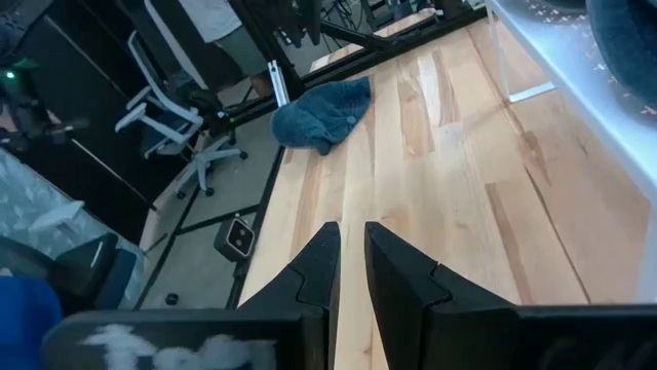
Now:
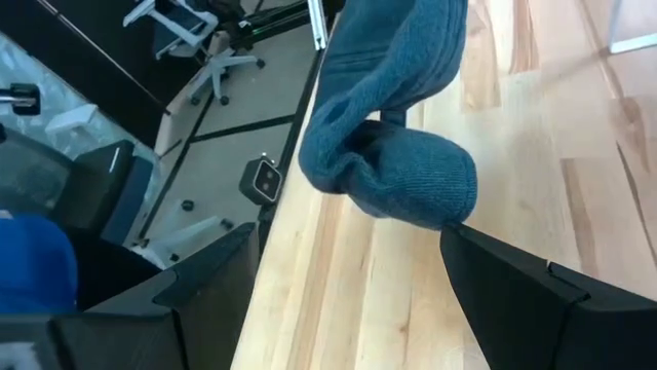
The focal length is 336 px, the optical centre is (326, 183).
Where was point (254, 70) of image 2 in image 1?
[237, 162]
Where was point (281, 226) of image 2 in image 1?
[255, 278]
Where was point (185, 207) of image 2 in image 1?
[169, 301]
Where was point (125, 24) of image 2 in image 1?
[117, 129]
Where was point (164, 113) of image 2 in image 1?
[150, 209]
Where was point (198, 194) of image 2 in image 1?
[183, 287]
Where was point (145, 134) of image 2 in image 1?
[130, 230]
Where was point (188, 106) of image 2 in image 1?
[174, 200]
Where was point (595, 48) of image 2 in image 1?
[500, 100]
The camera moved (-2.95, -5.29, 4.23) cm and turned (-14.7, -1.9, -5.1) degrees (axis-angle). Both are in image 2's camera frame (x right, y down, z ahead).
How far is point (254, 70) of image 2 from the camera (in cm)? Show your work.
In image 1: (237, 162)
Lens distortion: small
Corrected for the turn = (237, 162) rotated by (14.7, 1.9, 5.1) degrees = (251, 65)
Disparity in y = 65 − 70 = -5 px, too small to triangulate
Depth ≈ 270.0 cm
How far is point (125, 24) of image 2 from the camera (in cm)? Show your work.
In image 1: (117, 129)
Lens distortion: small
Corrected for the turn = (117, 129) rotated by (14.7, 1.9, 5.1) degrees = (125, 17)
Disparity in y = 17 − 24 = -7 px, too small to triangulate
Depth ≈ 230.7 cm
